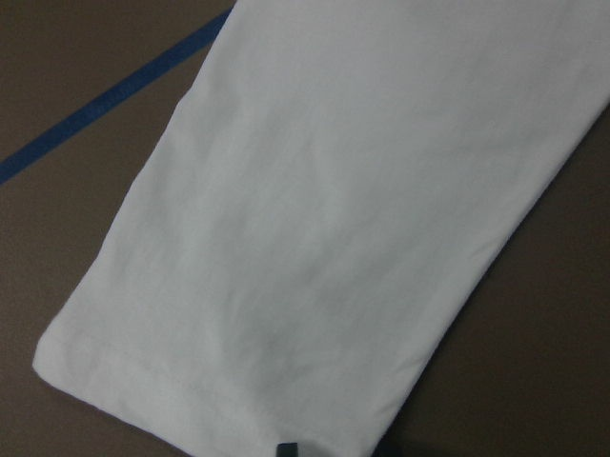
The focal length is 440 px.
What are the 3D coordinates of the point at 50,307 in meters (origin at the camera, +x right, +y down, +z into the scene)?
(-0.104, 0.032, 0.182)

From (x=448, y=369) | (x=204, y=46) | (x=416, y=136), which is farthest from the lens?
(x=204, y=46)

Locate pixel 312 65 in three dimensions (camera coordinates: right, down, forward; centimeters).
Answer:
(0.3, -7.3, 19.5)

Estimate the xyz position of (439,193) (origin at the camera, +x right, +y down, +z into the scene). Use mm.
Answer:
(53, -15, 175)

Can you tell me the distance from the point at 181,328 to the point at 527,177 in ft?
0.485

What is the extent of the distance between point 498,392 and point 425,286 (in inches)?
1.75

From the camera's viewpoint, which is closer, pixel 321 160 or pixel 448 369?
pixel 448 369

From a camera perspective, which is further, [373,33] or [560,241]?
[373,33]

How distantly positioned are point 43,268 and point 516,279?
19.0 cm

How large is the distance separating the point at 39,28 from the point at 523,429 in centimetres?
27.4

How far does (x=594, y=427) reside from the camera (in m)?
0.151

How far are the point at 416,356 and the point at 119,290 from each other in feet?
0.395

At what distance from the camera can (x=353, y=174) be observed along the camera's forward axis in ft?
0.598

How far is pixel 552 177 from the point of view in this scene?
171mm

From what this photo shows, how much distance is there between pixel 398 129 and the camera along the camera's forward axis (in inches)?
7.24

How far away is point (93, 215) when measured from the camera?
19.0cm

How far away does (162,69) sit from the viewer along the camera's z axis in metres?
0.204

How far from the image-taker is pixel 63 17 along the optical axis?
0.712 feet

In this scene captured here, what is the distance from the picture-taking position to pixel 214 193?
187 millimetres

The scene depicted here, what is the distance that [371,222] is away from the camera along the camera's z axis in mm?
177

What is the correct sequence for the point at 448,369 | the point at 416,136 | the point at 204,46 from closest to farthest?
the point at 448,369 → the point at 416,136 → the point at 204,46

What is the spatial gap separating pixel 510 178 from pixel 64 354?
7.46 inches

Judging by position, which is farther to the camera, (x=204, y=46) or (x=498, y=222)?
(x=204, y=46)
